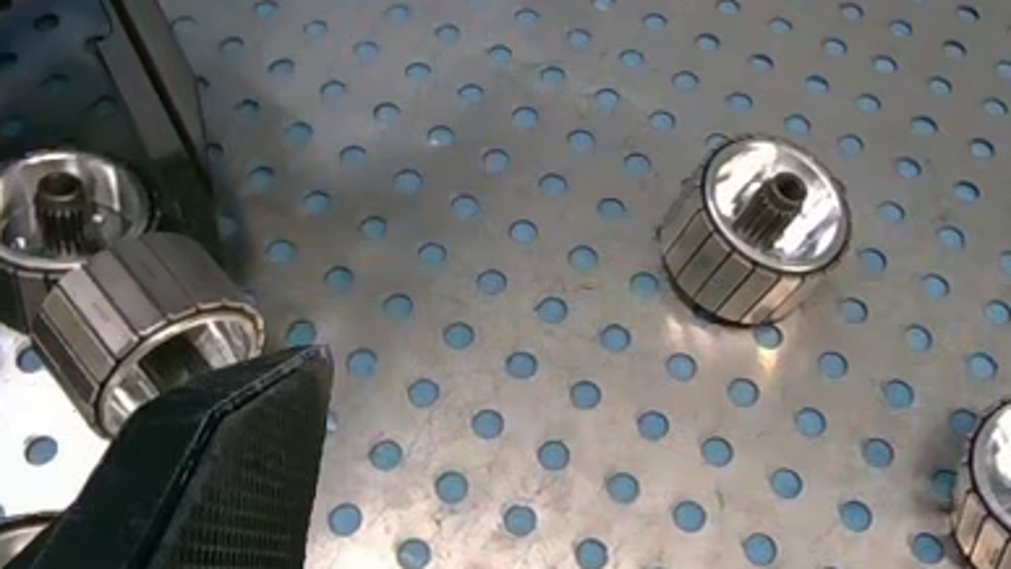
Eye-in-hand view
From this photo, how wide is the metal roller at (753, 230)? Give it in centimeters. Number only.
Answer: 3.4
